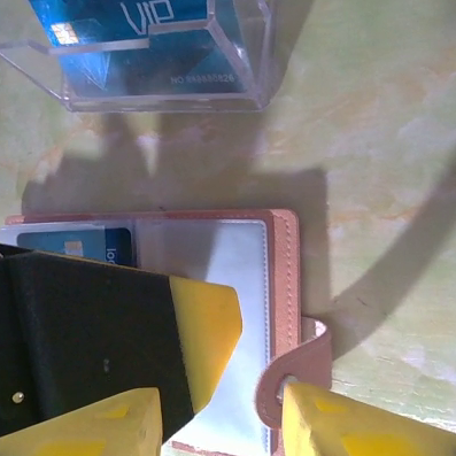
From the camera's view, if a tape measure were pulled out from the blue credit card seen at (101, 244) to reach the gripper, which way would it extend, left or right?
right
If this photo were rotated 90 degrees clockwise, would the blue credit card seen at (101, 244) end up nearer the bottom or top?
top
